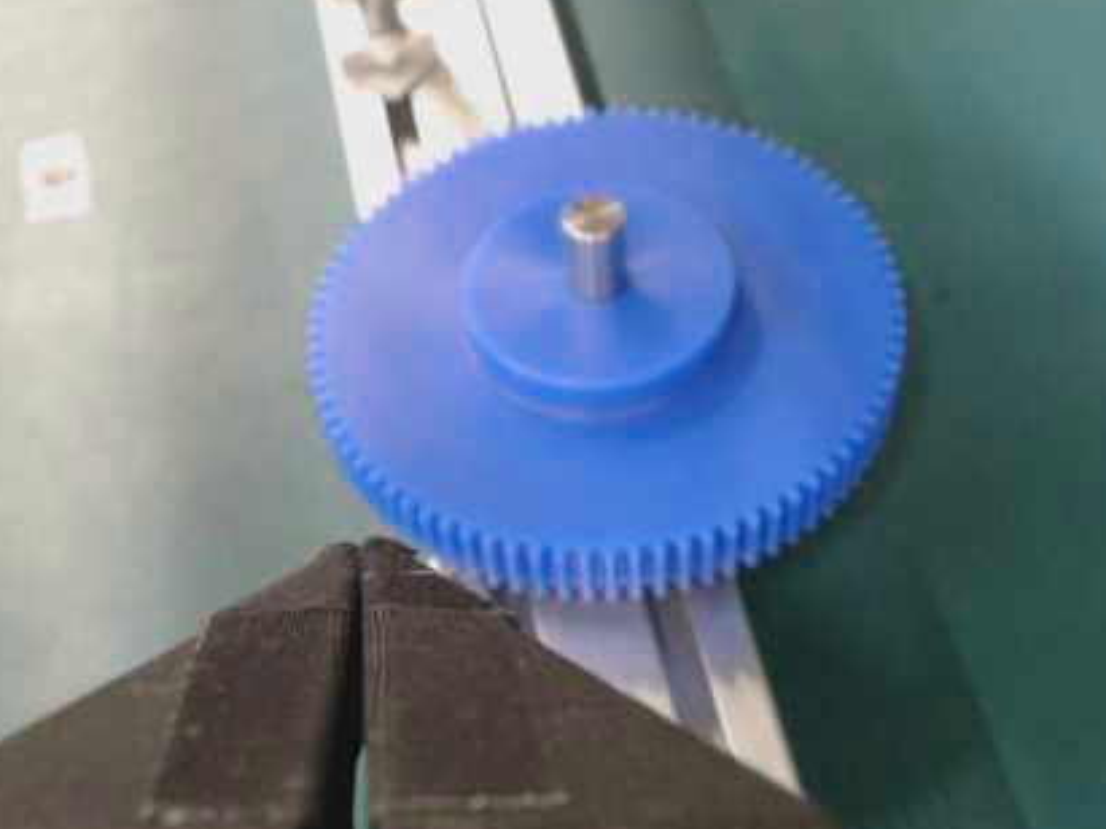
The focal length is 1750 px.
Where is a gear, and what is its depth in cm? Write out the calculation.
Pixel: (606, 348)
Opposite edges: (321, 421), (899, 293)
Span in the image = √((899 − 321)² + (421 − 293)²) = 592 px
True span ≈ 11.3 cm
Distance from the camera = focal length × true span / span in the image = 1750 × 11.3 / 592 = 33.4 cm
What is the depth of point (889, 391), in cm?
32.3
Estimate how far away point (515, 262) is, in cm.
33.8
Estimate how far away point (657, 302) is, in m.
0.327
